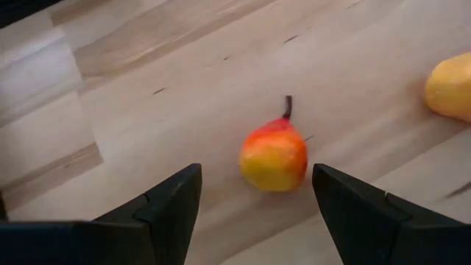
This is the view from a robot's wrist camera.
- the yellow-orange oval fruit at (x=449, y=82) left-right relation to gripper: right
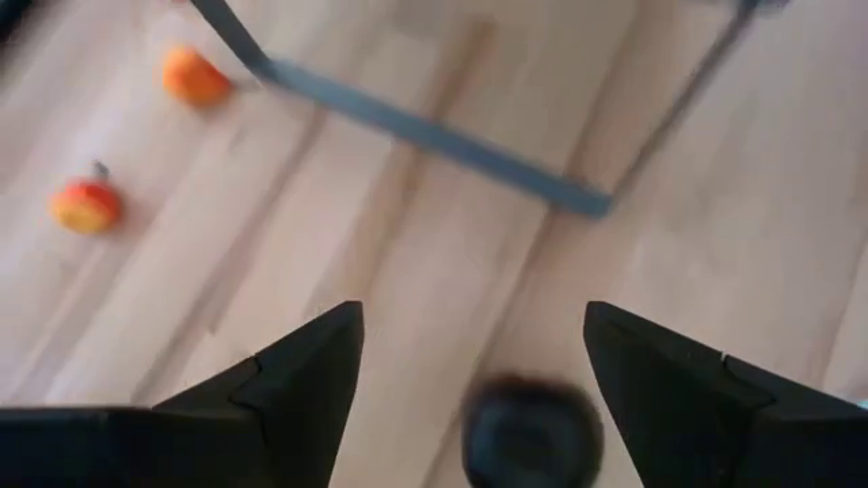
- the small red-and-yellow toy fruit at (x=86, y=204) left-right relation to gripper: left
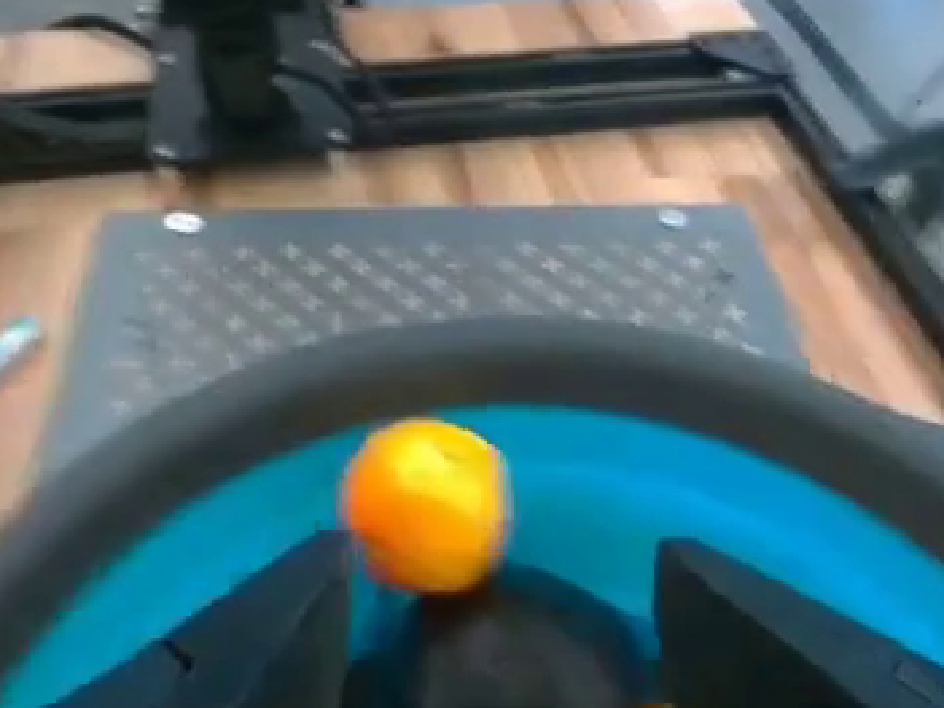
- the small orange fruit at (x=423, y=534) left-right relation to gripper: left
